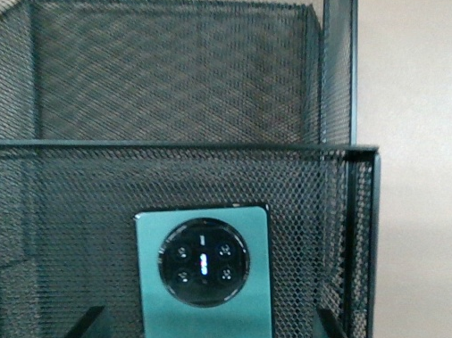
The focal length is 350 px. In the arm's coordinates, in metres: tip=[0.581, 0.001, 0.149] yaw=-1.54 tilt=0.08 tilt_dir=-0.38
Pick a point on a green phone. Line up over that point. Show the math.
Green phone: at (204, 257)
Where the gripper would land: (215, 304)
Gap right in the image ≈ -0.005 m
Gap up in the image ≈ 0.025 m
Image right, in the arm's axes = (cos(yaw), sin(yaw)) = (cos(-1.54), sin(-1.54)) = (0.031, -1.000)
Image up, in the arm's axes = (-sin(yaw), cos(yaw)) = (1.000, 0.031)
Move = gap right * image right + gap up * image up = -0.005 * (0.031, -1.000) + 0.025 * (1.000, 0.031) = (0.025, 0.006) m
New position = tip + move = (0.581, 0.001) + (0.025, 0.006) = (0.606, 0.007) m
Length of the move = sqrt(0.025^2 + 0.006^2) = 0.026 m
Already lined up (within 0.02 m)? 0.026 >= 0.02, so no
